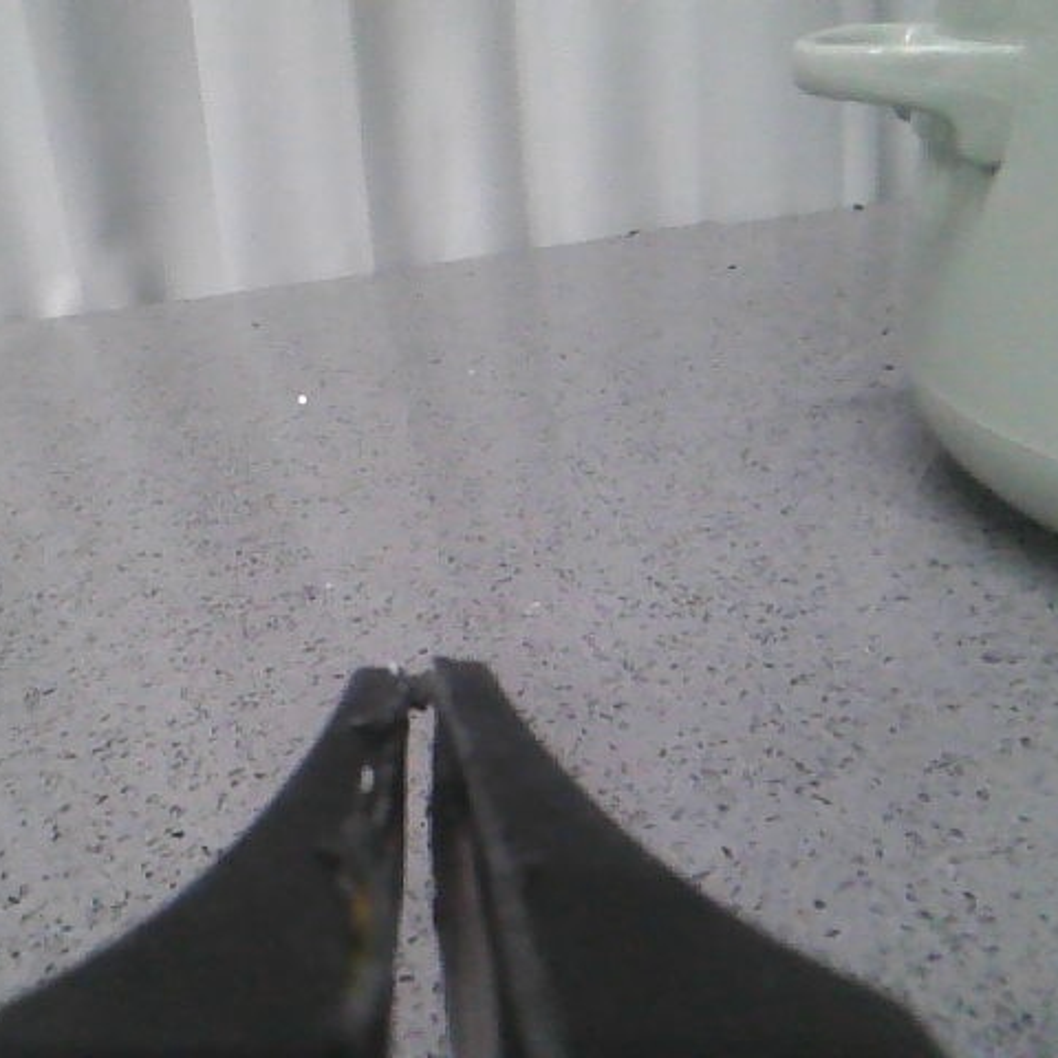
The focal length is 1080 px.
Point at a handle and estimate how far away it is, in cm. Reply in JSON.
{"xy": [907, 62], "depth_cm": 24.0}
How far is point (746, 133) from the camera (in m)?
0.614
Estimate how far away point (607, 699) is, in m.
0.251
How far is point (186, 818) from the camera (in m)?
0.236
